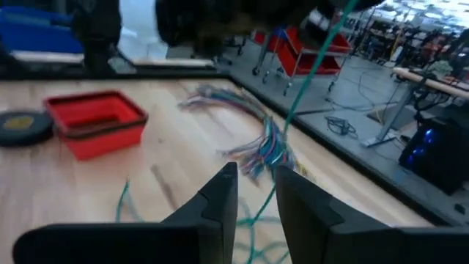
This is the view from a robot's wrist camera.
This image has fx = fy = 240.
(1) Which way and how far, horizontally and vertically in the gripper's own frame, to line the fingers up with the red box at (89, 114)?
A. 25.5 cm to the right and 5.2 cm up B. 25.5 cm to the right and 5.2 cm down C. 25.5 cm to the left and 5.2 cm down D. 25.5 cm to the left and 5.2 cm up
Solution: C
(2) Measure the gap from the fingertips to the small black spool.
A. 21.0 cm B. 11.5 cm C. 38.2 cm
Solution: C
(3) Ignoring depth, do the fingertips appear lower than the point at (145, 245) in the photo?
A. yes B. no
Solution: B
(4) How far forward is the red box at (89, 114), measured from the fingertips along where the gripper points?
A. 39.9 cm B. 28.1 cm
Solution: B
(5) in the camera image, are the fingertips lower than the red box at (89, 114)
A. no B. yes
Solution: B
